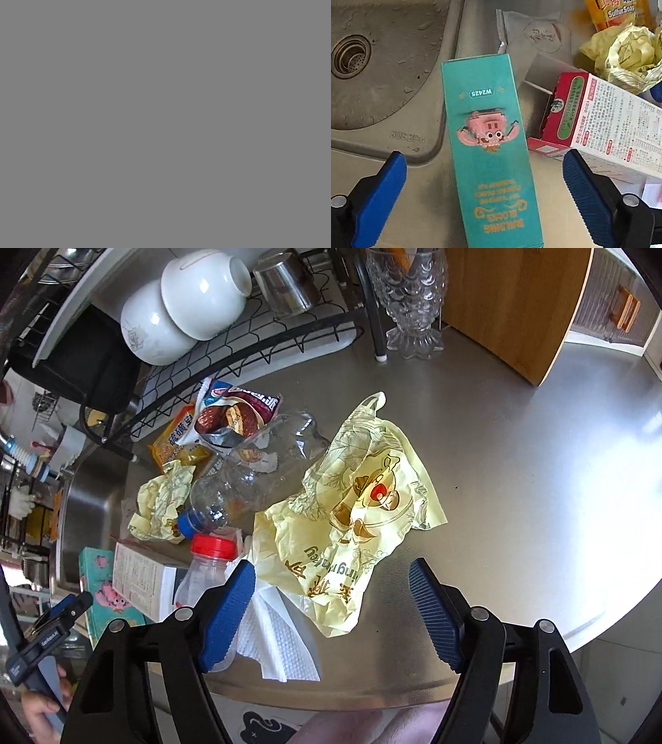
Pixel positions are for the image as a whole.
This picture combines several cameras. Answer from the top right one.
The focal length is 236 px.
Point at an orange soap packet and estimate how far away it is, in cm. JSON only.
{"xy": [616, 2], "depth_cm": 22.1}
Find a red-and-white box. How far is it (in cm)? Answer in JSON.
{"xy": [613, 126], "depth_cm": 14.9}
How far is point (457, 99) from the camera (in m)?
0.128
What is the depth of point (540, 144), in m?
0.163
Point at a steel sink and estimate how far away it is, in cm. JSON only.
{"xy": [333, 36], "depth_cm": 47.8}
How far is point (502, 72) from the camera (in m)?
0.133
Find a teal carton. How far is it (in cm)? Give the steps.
Location: (492, 151)
Edges: (455, 180), (531, 165)
Apparent span = √((531 − 455)² + (180 − 165)²) = 77 px
True span ≈ 3.9 cm
Depth = focal length × true span / apparent span = 236 × 3.9 / 77 = 12.0 cm
